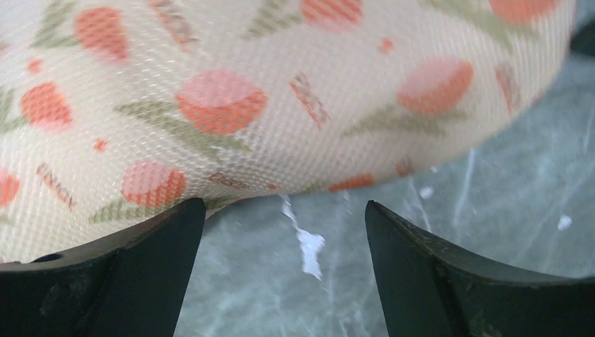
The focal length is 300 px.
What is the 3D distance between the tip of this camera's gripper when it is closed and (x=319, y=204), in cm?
4.2

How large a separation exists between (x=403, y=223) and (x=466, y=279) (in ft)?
0.158

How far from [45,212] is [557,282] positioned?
17.0 cm

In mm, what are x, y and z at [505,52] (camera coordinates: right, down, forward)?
(82, -47, 118)

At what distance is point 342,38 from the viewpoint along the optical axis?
11.3 centimetres

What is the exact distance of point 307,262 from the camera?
0.646 feet

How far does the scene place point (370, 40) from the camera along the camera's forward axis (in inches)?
4.47

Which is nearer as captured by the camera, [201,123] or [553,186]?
[201,123]

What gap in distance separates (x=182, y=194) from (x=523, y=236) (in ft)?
0.729

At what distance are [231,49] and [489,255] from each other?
0.213 m

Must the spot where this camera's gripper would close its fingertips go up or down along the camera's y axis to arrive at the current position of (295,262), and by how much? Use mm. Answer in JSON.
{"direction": "down", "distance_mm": 42}

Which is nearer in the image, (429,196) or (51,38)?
(51,38)

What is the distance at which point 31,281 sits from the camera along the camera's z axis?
5.3 centimetres

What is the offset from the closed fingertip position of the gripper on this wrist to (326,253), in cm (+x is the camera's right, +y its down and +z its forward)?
(2.5, 3.7, 4.7)

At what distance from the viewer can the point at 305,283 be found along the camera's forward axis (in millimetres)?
201

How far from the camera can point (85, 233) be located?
0.436 ft

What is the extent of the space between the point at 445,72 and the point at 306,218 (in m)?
0.111

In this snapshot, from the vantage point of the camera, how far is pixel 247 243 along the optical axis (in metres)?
0.189

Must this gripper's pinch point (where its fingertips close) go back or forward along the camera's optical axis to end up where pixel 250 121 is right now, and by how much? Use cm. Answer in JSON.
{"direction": "back", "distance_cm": 3.3}

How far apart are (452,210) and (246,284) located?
0.143m

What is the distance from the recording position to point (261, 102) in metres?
0.115

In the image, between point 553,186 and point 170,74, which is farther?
point 553,186

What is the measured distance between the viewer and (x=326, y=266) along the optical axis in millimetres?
199

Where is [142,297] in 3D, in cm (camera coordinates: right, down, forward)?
(-4.7, 3.9, 9.2)

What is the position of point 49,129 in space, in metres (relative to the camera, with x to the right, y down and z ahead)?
(-0.100, -0.016, 0.121)
